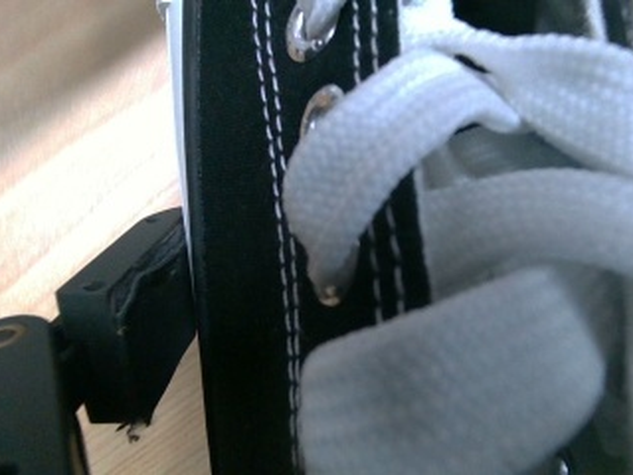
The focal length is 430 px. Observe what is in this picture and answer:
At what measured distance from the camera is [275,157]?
0.246ft

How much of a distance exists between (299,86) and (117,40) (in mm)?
77

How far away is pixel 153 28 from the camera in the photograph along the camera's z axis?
0.396ft

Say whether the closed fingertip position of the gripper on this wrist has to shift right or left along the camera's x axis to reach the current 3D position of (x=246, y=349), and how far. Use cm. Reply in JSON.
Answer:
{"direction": "left", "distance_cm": 2.5}

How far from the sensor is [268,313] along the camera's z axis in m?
0.077

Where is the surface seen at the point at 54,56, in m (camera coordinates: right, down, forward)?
(-0.071, -0.049, 0.120)

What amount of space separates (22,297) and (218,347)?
7.5 centimetres

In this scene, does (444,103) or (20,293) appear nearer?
(444,103)

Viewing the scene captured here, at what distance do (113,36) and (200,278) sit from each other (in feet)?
0.260

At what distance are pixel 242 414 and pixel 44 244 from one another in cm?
8.0

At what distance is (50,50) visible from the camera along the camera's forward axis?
0.120 meters

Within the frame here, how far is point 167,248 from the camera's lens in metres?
0.088

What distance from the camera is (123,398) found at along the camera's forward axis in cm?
7.5

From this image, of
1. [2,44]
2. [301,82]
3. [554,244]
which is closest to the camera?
[554,244]

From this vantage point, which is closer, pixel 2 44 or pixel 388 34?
pixel 388 34

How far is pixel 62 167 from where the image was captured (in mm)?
122

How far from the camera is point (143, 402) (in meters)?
0.077

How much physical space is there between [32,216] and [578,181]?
13.2cm

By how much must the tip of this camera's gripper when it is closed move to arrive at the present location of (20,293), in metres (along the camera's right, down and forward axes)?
(-0.094, 0.020, 0.017)

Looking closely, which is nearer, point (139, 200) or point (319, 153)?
point (319, 153)

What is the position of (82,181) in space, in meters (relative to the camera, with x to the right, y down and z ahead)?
(-0.065, -0.016, 0.123)

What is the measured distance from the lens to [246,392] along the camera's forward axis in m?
0.082

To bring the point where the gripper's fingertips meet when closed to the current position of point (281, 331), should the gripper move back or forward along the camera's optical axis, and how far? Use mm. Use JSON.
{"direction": "back", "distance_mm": 33}

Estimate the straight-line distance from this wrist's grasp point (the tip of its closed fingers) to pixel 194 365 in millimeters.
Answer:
66

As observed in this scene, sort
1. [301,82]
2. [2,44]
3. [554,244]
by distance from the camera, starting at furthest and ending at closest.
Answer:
[2,44], [301,82], [554,244]

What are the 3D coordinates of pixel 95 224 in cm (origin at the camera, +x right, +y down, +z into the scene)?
(-6.1, -0.4, 12.4)
